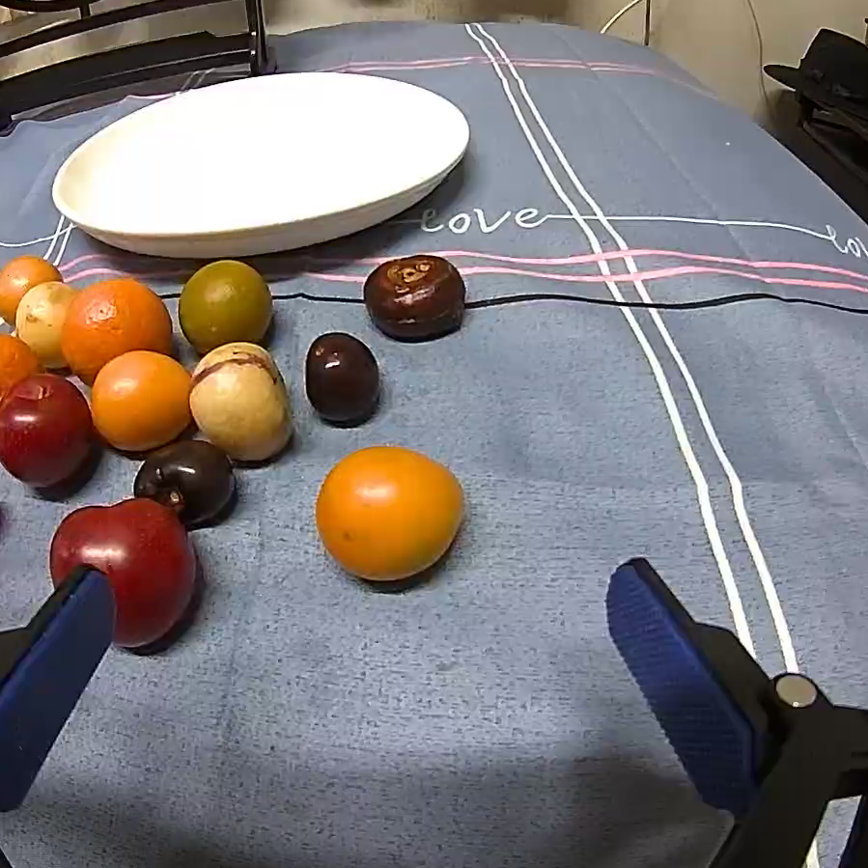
Q1. If this photo were printed on clear film and viewed from the back, would the red plum at pixel (126,570) be on the right or left of the lone orange fruit at pixel (388,512)?
A1. Right.

Q2. Which direction, left or right as seen by the camera, moves the red plum at pixel (126,570) horizontally farther from the lone orange fruit at pixel (388,512)?
A2. Left.

